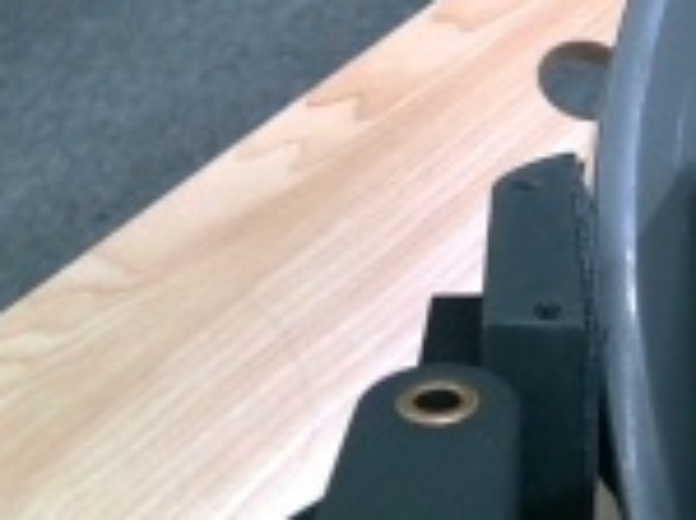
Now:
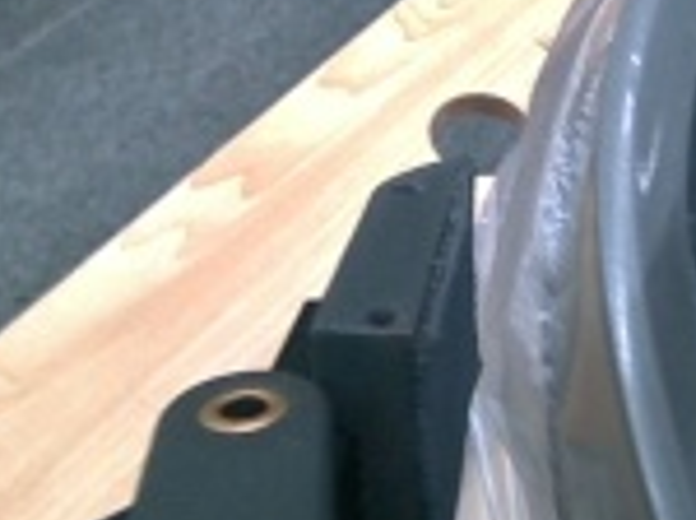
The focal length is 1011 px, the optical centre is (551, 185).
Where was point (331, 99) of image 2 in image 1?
[444, 34]
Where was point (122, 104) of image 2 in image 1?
[208, 36]
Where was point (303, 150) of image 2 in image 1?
[416, 81]
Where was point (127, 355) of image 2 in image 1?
[240, 259]
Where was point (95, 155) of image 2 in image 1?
[178, 83]
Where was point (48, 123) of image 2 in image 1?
[136, 48]
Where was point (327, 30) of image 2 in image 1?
out of view
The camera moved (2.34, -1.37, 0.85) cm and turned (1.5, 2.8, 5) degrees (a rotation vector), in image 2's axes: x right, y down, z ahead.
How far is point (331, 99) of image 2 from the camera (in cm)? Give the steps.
In image 1: (444, 34)
Lens distortion: small
Corrected for the turn = (444, 34) rotated by (-1.5, -2.8, -5) degrees = (383, 72)
Parallax in x = 383 - 331 = 52 px
Pixels from centre = 383 - 551 = -168 px
Depth = (focal length * move right - pixels from centre * move ahead) / parallax = (1011 * 2.34 - (-168) * 0.85) / 52 = (2365.74 - (-142.8)) / 52 = 2508.54 / 52 = 48.2 cm
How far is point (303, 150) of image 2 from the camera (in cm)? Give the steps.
In image 1: (416, 81)
Lens distortion: small
Corrected for the turn = (416, 81) rotated by (-1.5, -2.8, -5) degrees = (358, 121)
Parallax in x = 358 - 303 = 55 px
Pixels from centre = 358 - 551 = -193 px
Depth = (focal length * move right - pixels from centre * move ahead) / parallax = (1011 * 2.34 - (-193) * 0.85) / 55 = (2365.74 - (-164.05)) / 55 = 2529.79 / 55 = 46.0 cm
